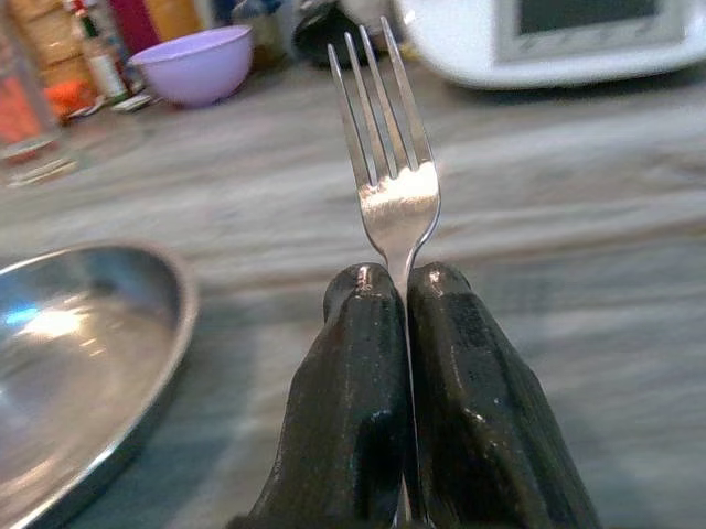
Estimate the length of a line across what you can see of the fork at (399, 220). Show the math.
Physical size ≈ 2.0 cm
Endpoints: (364, 228), (438, 212)
Apparent size = √((438 − 364)² + (228 − 212)²) = 76 px
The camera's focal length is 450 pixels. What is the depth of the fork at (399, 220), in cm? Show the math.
Depth = focal length × physical size / apparent size = 450 × 2.0 / 76 = 11.8 cm
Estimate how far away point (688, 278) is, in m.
0.170
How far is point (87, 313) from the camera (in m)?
0.201
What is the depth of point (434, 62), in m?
0.351
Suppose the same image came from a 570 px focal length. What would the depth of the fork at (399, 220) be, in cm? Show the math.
Depth = focal length × physical size / apparent size = 570 × 2.0 / 76 = 15.0 cm
